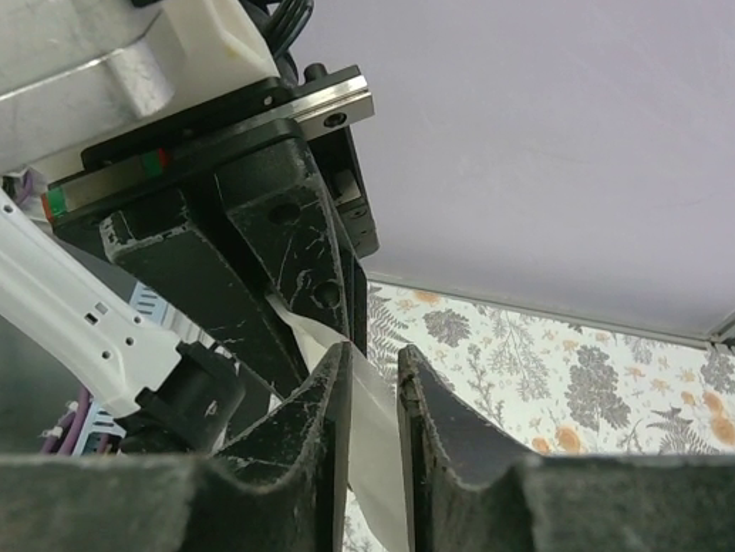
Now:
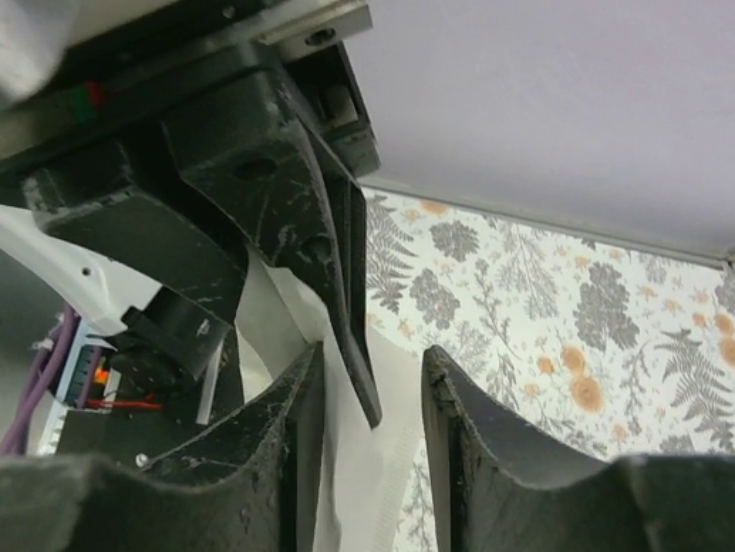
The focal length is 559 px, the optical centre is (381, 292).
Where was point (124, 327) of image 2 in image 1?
[137, 408]
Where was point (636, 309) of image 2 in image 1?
[625, 389]
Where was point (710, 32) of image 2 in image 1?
[664, 135]
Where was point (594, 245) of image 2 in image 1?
[581, 329]
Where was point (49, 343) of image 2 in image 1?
[58, 431]
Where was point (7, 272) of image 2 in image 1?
[22, 363]
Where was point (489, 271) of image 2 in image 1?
[481, 355]
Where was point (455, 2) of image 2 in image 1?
[438, 115]
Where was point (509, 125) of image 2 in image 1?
[493, 220]
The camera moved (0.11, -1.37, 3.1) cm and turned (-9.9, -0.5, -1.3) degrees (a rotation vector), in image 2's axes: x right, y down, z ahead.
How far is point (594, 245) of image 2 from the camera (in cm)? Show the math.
In image 1: (581, 329)
Lens distortion: small
With the camera's turn undone = (581, 329) rotated by (9.9, 0.5, 1.3) degrees = (587, 237)
Disparity in y = 237 - 245 = -8 px, too small to triangulate
Depth by eye: about 72.8 cm
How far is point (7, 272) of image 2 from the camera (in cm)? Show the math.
In image 1: (22, 363)
Lens distortion: small
With the camera's turn undone = (22, 363) rotated by (9.9, 0.5, 1.3) degrees = (30, 258)
Disparity in x = 30 - 7 = 23 px
Pixels from centre = 30 - 381 = -351 px
Depth = (focal length * move right - pixels from centre * move ahead) / disparity = (559 * 0.11 - (-351) * 3.1) / 23 = (61.49 - (-1088.1)) / 23 = 1149.59 / 23 = 50.0 cm
